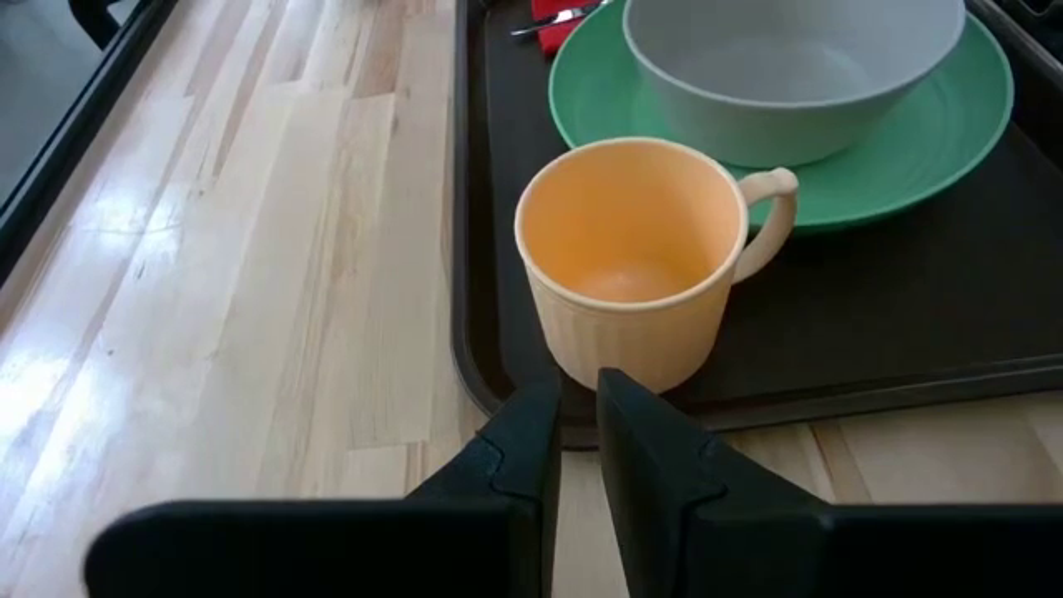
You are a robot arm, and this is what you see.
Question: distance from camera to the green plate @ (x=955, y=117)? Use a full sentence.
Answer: The depth of the green plate @ (x=955, y=117) is 0.291 m.

